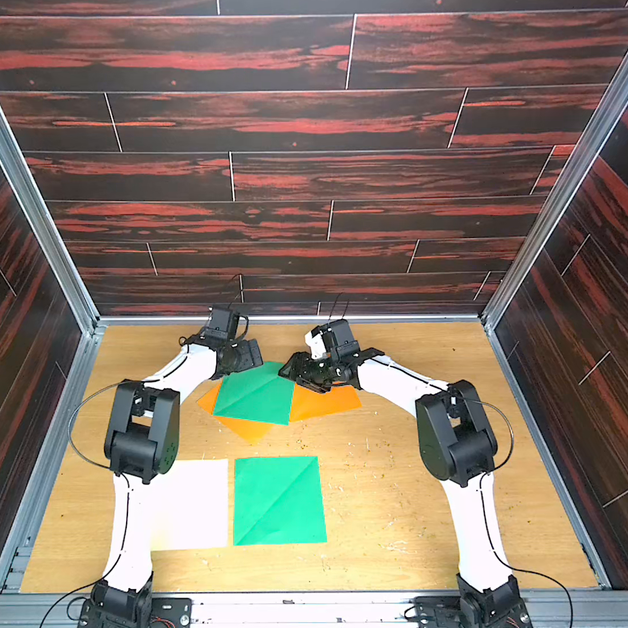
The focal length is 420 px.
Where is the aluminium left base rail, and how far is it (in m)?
(9, 577), 0.822 m
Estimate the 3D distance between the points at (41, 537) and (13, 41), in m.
0.926
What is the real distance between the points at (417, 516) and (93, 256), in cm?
99.5
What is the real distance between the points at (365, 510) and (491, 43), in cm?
90.1
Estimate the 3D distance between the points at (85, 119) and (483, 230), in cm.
92.2
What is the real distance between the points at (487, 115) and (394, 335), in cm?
55.9
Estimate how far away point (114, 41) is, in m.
0.724
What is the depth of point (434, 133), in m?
0.845
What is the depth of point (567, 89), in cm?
79.4
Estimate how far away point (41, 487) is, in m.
0.947
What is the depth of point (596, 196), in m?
0.865
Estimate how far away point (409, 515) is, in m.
0.878
